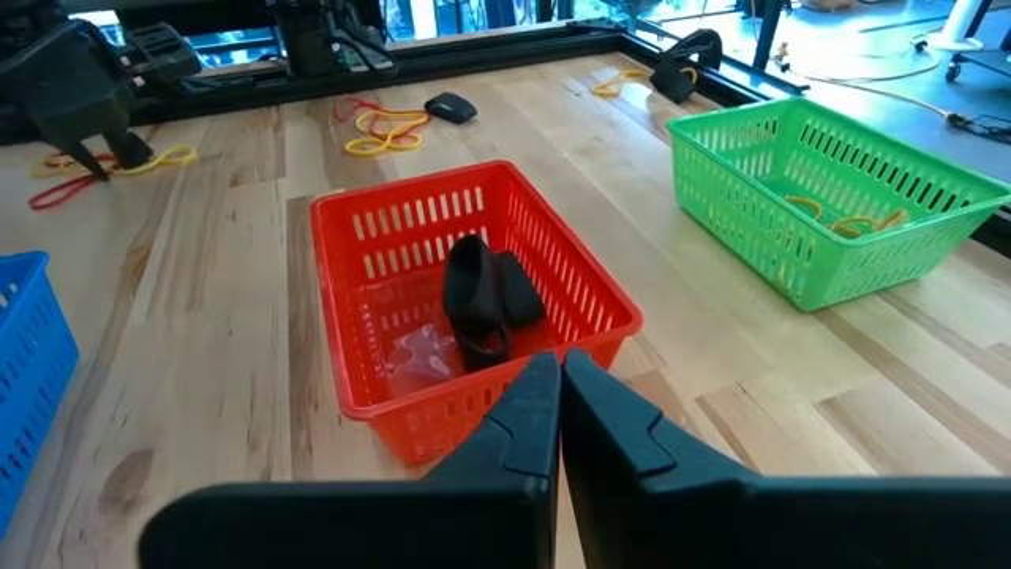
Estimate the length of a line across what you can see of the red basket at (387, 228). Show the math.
Real size ≈ 11.3 cm
Edge pixels: (328, 339), (609, 278)
Size in pixels = √((609 - 328)² + (339 - 278)²) = 288 px
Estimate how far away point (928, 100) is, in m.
2.62
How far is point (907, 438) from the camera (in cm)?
21.5
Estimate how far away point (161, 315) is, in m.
0.29
